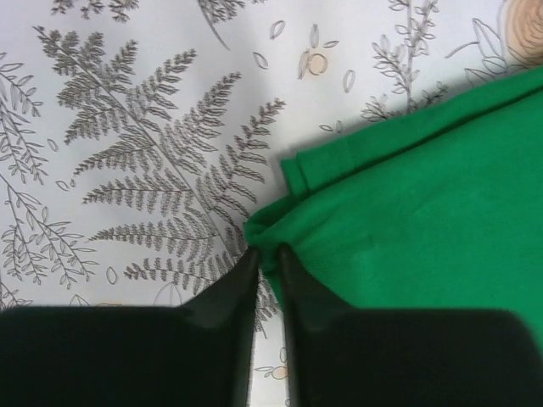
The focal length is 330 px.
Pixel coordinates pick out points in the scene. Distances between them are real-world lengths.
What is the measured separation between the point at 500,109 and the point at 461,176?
2.8 cm

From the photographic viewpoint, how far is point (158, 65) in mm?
122

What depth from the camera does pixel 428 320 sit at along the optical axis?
0.03m

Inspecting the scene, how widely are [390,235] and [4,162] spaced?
6.26 inches

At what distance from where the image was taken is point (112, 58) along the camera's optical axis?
4.74 inches

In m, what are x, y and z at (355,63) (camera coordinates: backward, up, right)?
(-0.127, 0.055, 0.032)

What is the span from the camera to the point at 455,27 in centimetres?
12.5

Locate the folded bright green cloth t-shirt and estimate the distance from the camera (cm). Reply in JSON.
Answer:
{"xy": [406, 212], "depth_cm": 13.5}

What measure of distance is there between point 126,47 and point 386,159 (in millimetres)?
105

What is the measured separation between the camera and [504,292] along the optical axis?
15.0 centimetres

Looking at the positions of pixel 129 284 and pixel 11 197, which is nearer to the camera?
pixel 11 197

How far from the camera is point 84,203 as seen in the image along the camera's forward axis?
0.14 meters

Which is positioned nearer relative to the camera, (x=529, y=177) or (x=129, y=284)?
(x=529, y=177)

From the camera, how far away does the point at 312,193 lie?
134 mm

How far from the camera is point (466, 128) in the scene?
0.406 feet

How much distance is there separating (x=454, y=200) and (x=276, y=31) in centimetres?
9.6

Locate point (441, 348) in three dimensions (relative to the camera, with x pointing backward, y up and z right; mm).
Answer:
(-31, -13, 16)

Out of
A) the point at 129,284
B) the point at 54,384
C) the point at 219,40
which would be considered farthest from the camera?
the point at 129,284
